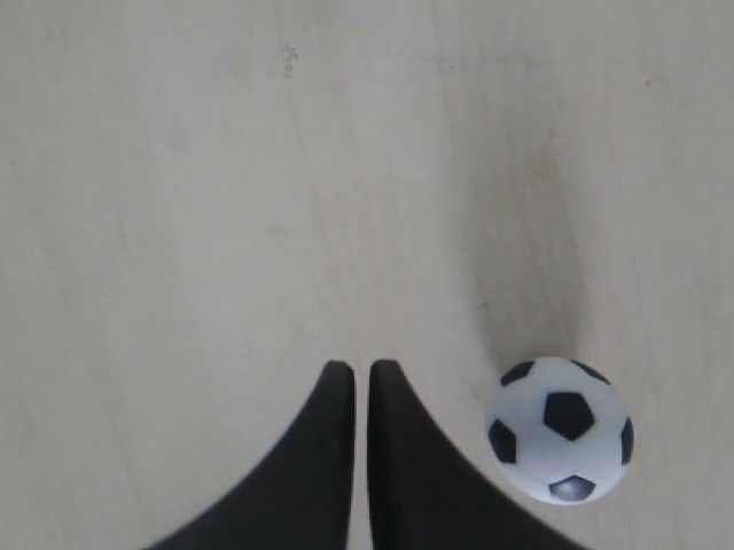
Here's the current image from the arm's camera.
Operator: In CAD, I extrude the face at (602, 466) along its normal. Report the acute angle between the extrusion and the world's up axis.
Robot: approximately 19°
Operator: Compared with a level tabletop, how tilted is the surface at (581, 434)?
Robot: approximately 22°
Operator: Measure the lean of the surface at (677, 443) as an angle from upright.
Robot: approximately 90°
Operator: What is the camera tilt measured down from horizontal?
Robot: approximately 78°
